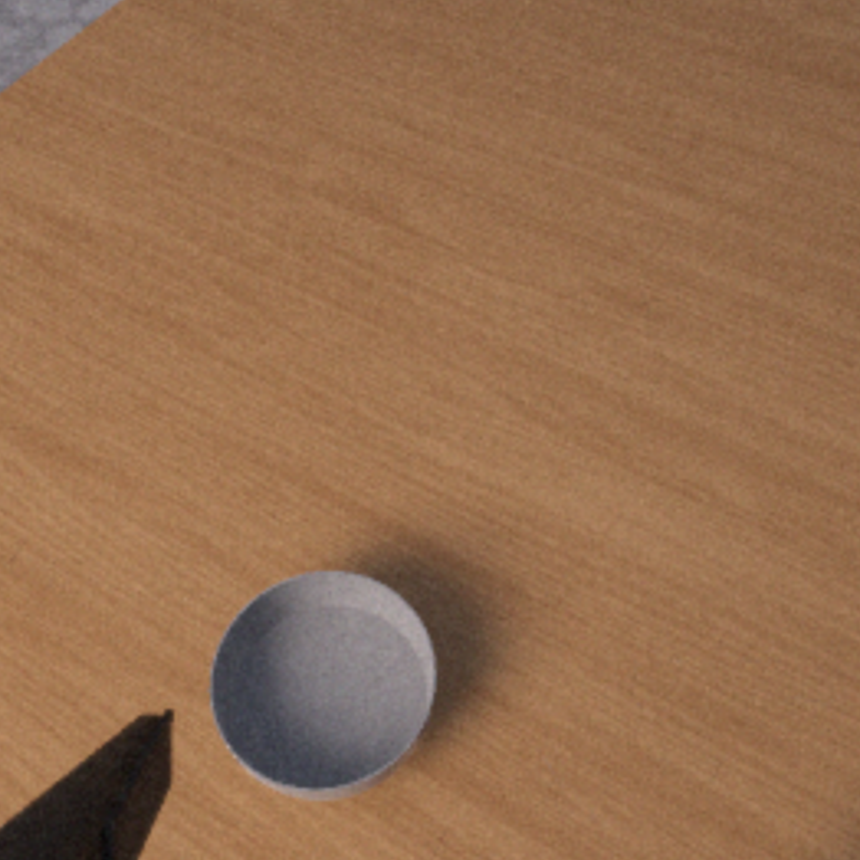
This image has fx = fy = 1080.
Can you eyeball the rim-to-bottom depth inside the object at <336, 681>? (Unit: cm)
2.6 cm
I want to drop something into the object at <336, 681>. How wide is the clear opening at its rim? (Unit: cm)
9.6 cm
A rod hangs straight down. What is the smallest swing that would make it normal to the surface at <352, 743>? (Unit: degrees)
0 deg
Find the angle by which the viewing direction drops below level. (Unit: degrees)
56 deg
